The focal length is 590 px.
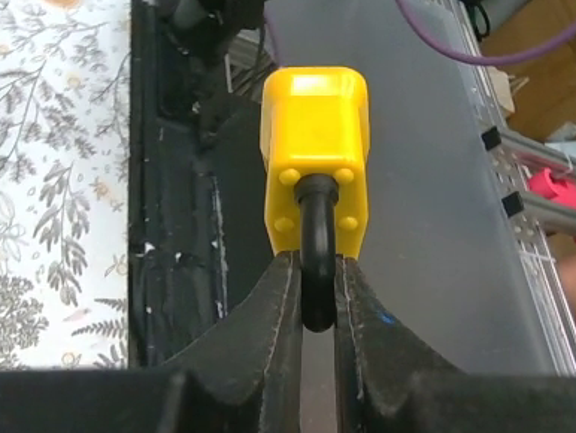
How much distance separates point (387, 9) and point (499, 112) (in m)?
0.244

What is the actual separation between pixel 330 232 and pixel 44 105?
38.2cm

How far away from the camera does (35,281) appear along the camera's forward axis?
0.388 meters

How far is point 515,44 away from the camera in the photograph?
7.470 feet

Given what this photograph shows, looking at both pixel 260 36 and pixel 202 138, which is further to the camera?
pixel 260 36

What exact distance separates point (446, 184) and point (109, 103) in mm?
422

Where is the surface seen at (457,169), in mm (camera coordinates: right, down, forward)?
(222, -61, 752)

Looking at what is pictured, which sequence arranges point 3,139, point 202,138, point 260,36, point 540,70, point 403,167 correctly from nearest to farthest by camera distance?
point 3,139 < point 202,138 < point 260,36 < point 403,167 < point 540,70

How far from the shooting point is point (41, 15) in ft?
1.586

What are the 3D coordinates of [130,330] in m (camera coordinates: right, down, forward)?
(-0.108, 0.079, 0.414)

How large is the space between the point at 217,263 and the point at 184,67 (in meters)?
0.187

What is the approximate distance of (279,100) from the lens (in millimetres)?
146

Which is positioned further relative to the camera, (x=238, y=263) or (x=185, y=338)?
(x=238, y=263)

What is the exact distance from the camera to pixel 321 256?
0.415ft

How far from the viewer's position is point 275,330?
0.094m

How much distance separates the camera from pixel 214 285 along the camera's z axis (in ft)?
1.523

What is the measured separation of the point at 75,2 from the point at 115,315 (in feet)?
0.920

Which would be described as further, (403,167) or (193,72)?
(403,167)

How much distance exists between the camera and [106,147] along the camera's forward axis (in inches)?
18.25

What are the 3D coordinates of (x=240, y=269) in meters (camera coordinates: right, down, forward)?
(-0.037, 0.043, 0.482)

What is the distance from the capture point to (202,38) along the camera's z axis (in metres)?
0.529

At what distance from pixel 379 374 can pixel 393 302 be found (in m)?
0.511

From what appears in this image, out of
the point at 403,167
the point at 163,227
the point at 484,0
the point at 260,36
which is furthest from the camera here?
the point at 484,0
